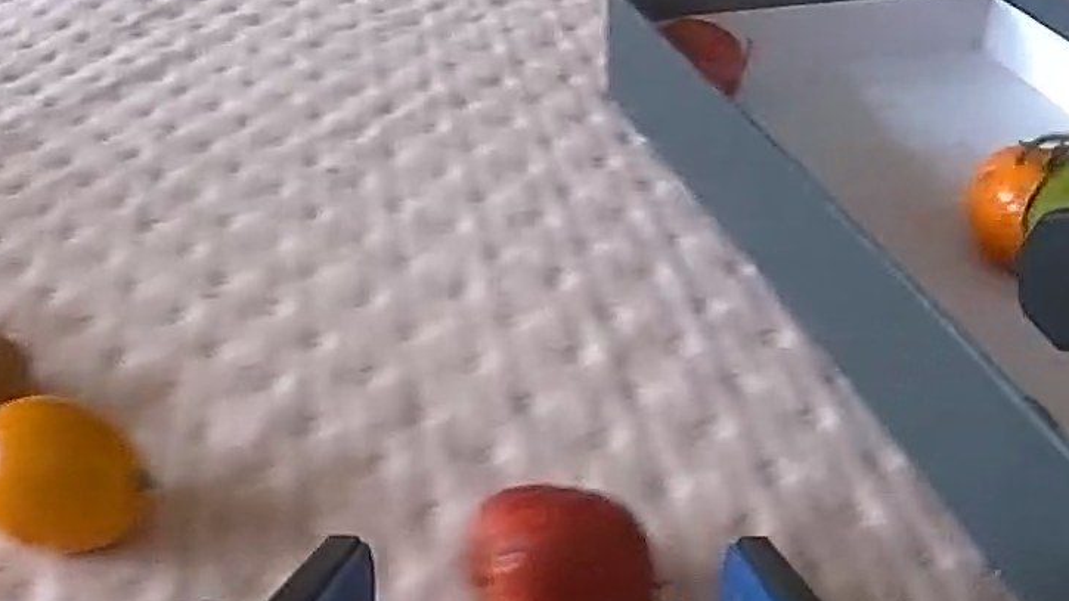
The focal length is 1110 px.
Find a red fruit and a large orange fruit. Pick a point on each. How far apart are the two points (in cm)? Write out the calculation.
Red fruit: pixel (564, 581), depth ≈ 18.4 cm
Large orange fruit: pixel (55, 474), depth ≈ 20.2 cm
Gap in the image plane ≈ 10.2 cm
Depth gap = 20.2 - 18.4 = 1.8 cm
Total distance = √(gap in the image plane² + depth gap²) = √(10.2² + 1.8²) = 10.4 cm
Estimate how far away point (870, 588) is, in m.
0.211
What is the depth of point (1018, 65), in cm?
40.6
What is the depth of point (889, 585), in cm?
21.1
